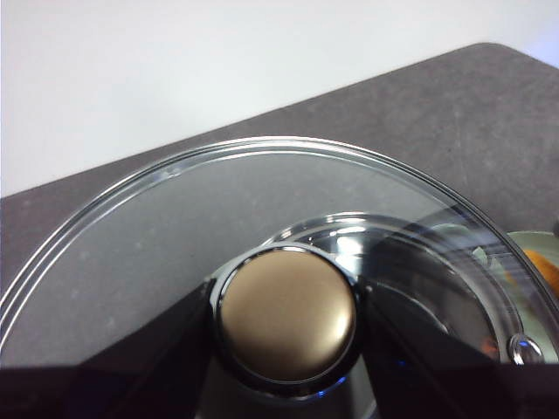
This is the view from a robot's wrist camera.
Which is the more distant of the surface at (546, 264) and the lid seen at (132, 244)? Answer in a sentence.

Depth comparison of the surface at (546, 264) and the lid seen at (132, 244): the farther is the surface at (546, 264).

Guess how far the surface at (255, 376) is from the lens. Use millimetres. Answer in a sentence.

In this image, the depth of the surface at (255, 376) is roughly 97 millimetres.

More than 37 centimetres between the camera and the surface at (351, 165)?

No

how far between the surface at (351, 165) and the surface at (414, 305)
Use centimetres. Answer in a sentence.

The estimated distance from the surface at (414, 305) to the surface at (351, 165) is 7.0 centimetres.

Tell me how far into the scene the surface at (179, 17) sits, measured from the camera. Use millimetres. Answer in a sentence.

Relative to the camera, the surface at (179, 17) sits at a depth of 621 millimetres.

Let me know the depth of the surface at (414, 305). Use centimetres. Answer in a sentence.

In this image, the depth of the surface at (414, 305) is roughly 17.0 centimetres.

